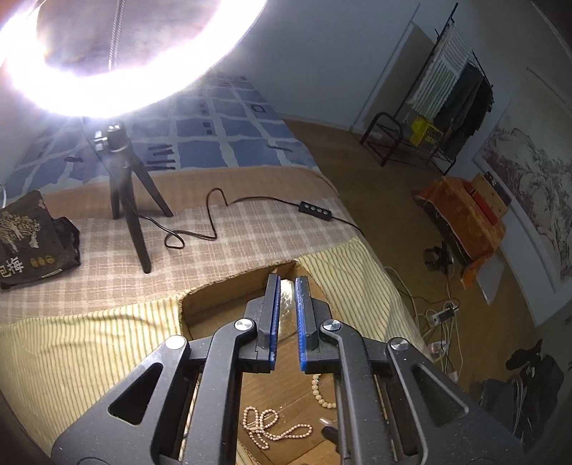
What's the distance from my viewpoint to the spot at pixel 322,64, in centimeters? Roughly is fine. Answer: Maybe 132 cm.
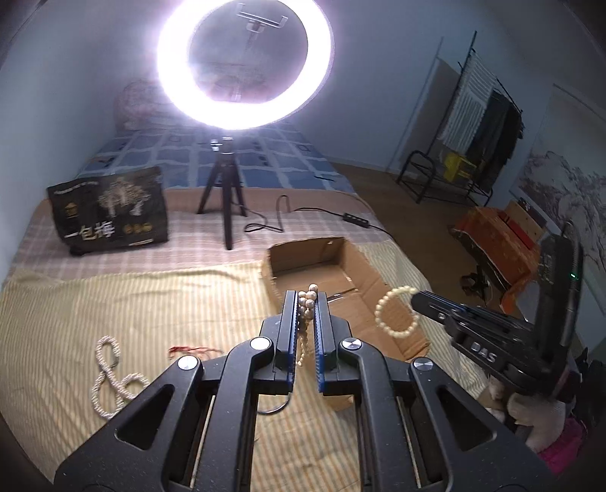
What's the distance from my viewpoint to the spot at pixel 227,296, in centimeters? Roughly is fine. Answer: Maybe 34 cm.
